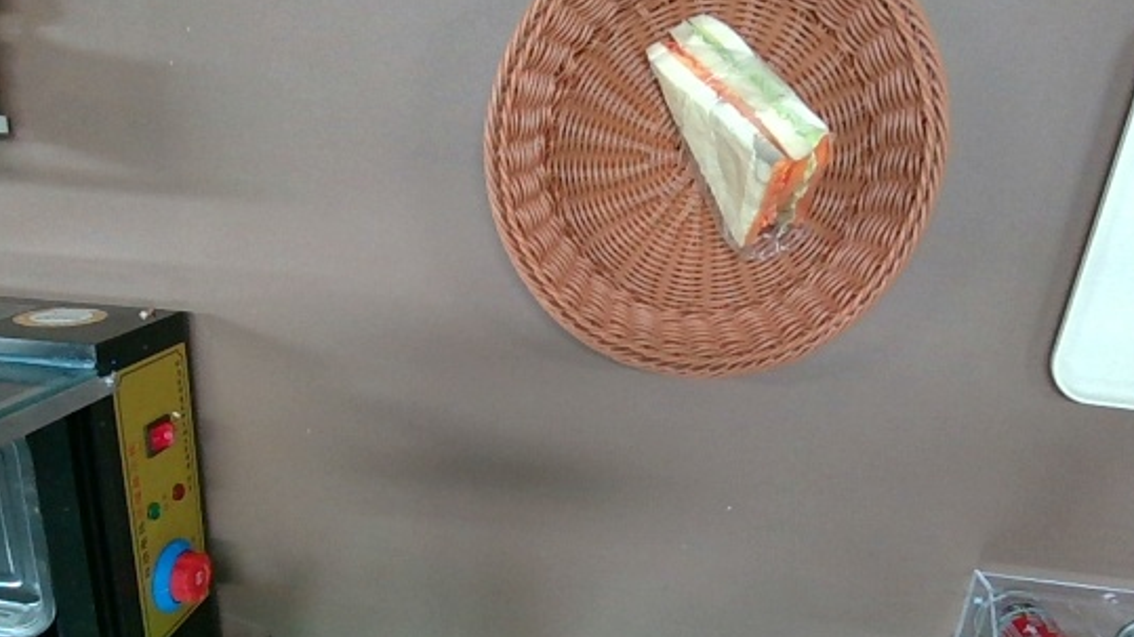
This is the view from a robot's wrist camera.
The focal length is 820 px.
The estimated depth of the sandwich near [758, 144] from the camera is 45.9 cm.
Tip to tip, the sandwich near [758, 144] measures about 14.5 cm.
